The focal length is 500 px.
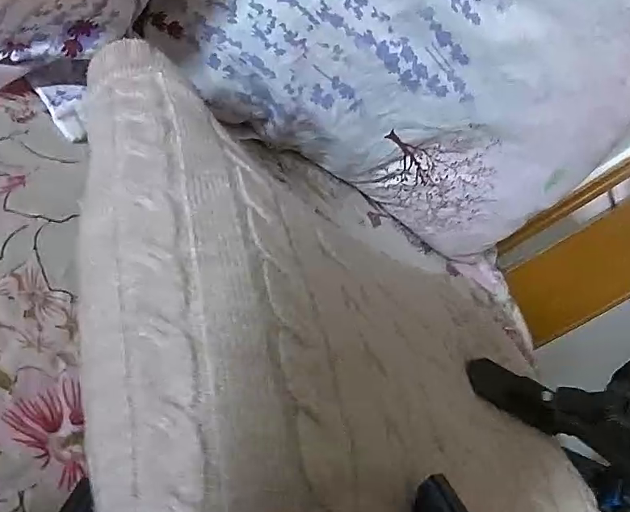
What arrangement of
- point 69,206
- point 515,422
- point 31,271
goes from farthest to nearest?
point 515,422
point 69,206
point 31,271

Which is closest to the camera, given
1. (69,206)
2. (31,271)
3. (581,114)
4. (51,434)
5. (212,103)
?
(51,434)

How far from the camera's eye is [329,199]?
1.058 ft

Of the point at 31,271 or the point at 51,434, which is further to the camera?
the point at 31,271

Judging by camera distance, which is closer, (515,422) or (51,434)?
(51,434)

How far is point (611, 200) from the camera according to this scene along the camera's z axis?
5.006 feet

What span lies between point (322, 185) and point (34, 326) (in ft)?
0.769

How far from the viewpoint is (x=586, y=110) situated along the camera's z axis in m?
0.338

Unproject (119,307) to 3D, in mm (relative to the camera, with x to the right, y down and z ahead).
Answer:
(-43, 10, 104)

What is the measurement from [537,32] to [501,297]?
1.240 ft

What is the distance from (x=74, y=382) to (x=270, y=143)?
20.6 centimetres

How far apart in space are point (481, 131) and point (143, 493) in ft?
1.007

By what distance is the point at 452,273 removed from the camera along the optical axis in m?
0.466

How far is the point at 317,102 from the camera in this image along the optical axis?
0.263 meters

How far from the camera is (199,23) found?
21.7 cm

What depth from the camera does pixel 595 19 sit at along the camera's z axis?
27.7 cm

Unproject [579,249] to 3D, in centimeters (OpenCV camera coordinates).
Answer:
(92.4, -6.2, 156.7)

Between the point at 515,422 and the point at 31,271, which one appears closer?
the point at 31,271

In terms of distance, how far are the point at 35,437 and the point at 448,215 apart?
0.339 metres

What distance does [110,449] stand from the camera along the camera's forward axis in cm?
9.0

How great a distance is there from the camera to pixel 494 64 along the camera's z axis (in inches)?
10.89

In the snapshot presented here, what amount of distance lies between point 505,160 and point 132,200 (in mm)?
303

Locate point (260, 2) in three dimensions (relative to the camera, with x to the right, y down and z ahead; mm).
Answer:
(-22, -123, 215)
